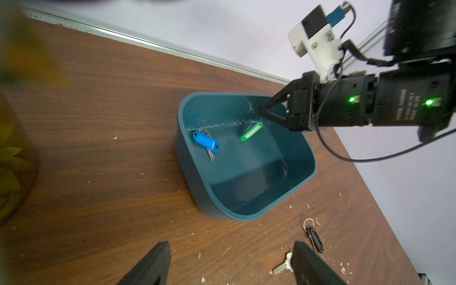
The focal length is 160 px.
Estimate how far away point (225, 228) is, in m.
0.227
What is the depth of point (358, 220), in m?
0.444
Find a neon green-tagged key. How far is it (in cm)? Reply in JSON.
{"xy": [251, 132], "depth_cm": 31.6}
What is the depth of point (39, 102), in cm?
17.6
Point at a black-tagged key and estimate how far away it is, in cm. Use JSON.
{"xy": [315, 237], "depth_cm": 30.8}
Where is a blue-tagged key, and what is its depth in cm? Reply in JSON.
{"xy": [205, 144], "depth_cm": 26.0}
